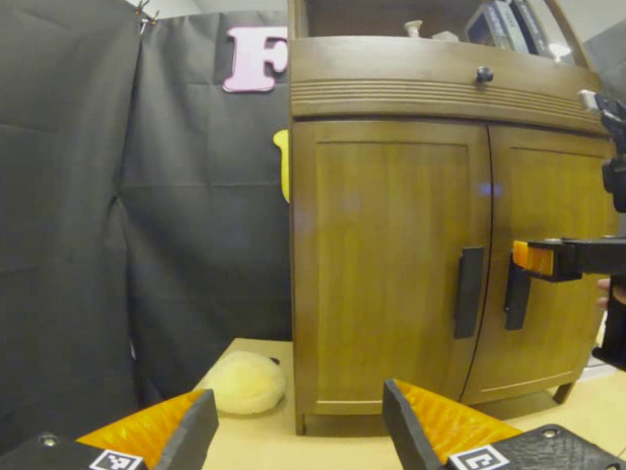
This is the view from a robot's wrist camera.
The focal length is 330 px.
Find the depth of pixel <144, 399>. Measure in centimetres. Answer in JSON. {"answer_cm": 107.6}
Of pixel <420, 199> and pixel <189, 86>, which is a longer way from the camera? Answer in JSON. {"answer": "pixel <189, 86>"}
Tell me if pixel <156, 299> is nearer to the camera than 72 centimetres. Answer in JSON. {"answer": false}
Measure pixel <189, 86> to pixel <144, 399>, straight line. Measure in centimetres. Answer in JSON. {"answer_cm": 146.3}
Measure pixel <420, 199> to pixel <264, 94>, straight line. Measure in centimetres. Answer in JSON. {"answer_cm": 88.5}
